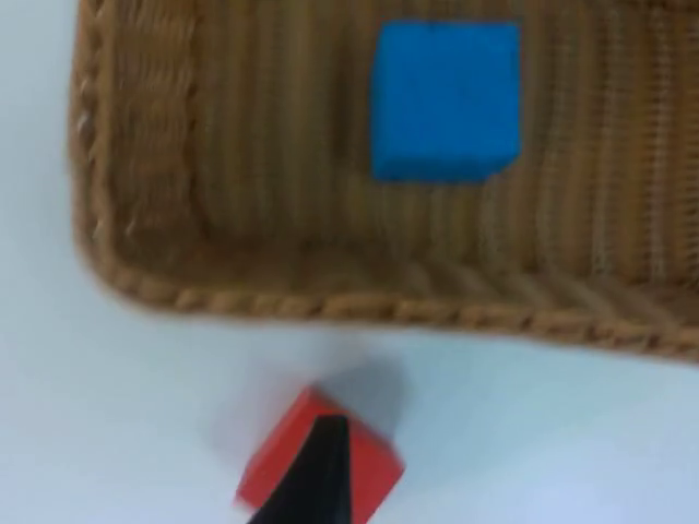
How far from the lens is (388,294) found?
9.72 inches

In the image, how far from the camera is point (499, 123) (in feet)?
0.800

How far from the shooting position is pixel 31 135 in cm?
30.5

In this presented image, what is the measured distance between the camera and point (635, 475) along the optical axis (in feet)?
1.021

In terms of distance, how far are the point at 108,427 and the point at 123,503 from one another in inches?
1.35

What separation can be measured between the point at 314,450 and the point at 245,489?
166 mm

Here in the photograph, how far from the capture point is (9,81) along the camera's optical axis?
305mm

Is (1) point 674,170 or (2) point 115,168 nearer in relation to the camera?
(2) point 115,168

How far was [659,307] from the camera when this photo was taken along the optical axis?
0.886 ft

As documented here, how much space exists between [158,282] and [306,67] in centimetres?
12.0

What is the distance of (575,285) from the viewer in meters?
0.286

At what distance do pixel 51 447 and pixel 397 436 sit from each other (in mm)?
154

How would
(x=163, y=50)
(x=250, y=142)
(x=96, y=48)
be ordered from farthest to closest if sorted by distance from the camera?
(x=250, y=142) → (x=163, y=50) → (x=96, y=48)

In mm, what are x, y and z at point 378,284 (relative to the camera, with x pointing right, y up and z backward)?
(10, -4, -256)

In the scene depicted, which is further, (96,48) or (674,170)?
(674,170)

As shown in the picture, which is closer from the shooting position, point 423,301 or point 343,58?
point 423,301

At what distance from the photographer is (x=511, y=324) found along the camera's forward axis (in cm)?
24.8

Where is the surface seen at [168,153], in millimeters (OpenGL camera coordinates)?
(-77, 50, -280)

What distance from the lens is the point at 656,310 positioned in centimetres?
26.6

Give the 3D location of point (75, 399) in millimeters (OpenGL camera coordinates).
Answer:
(-124, -56, -301)

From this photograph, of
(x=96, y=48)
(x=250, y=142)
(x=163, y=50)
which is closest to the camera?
(x=96, y=48)

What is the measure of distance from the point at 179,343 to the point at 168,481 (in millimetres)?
62

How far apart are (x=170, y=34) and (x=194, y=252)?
9.1cm
